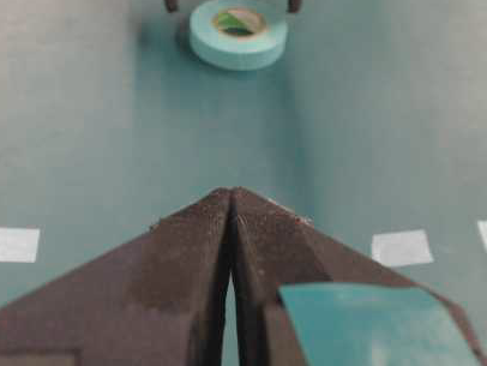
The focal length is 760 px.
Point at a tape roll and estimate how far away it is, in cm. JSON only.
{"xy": [238, 33], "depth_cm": 43.3}
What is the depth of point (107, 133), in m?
0.374
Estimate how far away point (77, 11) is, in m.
0.442
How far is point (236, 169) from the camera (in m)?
0.363
